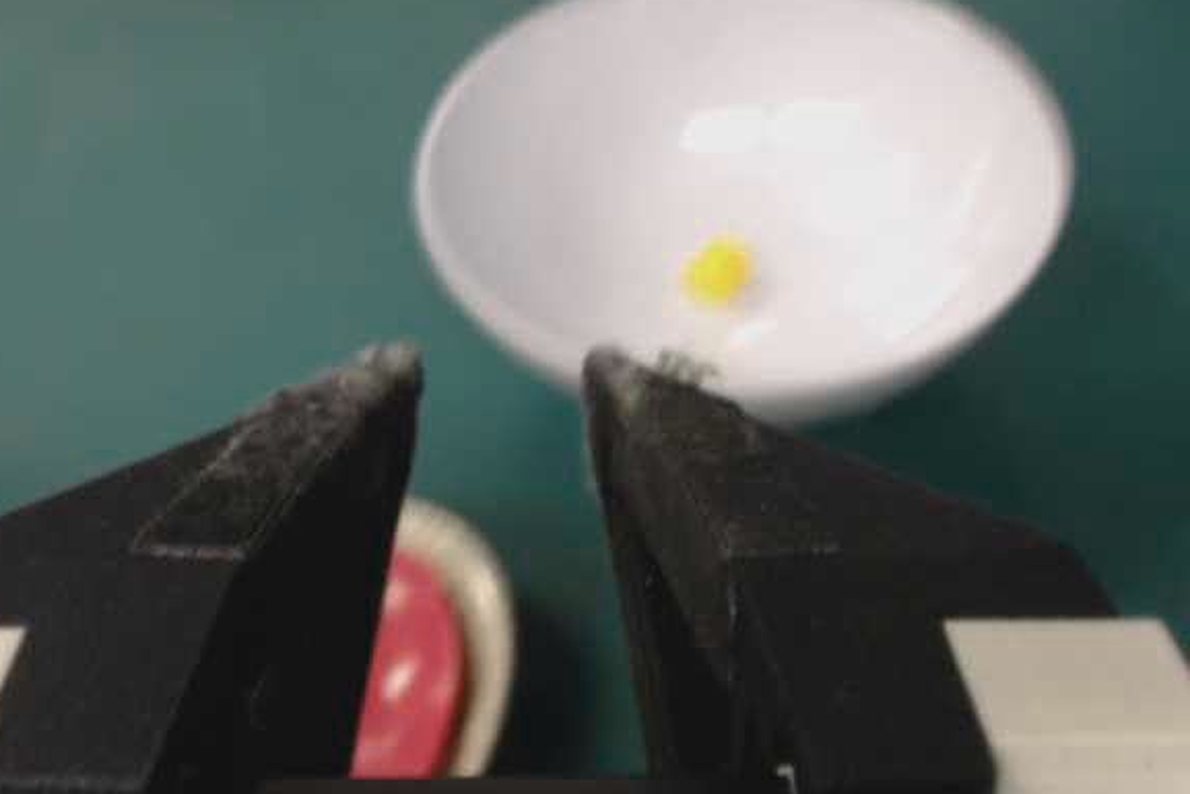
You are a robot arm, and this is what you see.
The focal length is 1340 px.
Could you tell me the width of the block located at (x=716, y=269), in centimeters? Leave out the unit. 1.8
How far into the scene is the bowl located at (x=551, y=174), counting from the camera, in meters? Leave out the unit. 0.373
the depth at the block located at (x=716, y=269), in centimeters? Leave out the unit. 35.2
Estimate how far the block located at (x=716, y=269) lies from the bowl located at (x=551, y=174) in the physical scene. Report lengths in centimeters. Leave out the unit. 5.5
